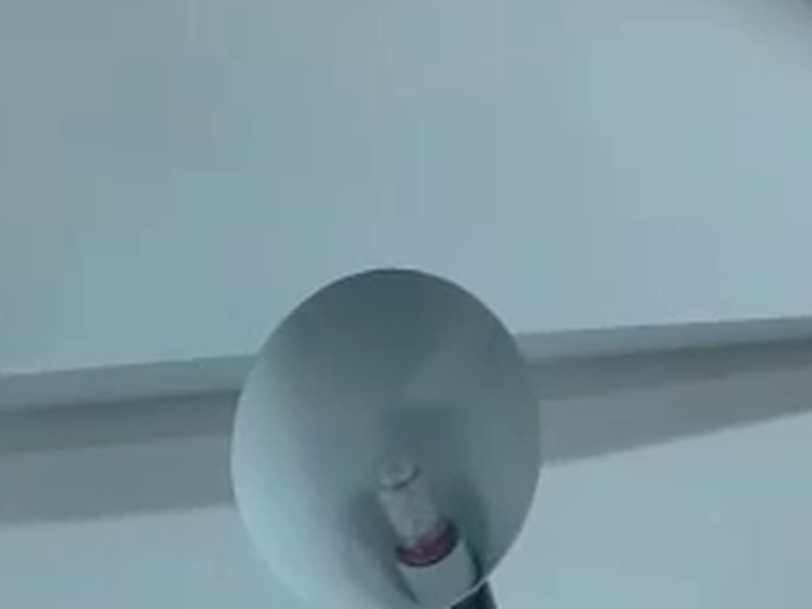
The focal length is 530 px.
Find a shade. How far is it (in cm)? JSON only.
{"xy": [386, 414], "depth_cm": 26.5}
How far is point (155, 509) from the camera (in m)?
0.646
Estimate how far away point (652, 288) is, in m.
0.688
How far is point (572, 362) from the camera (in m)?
0.804
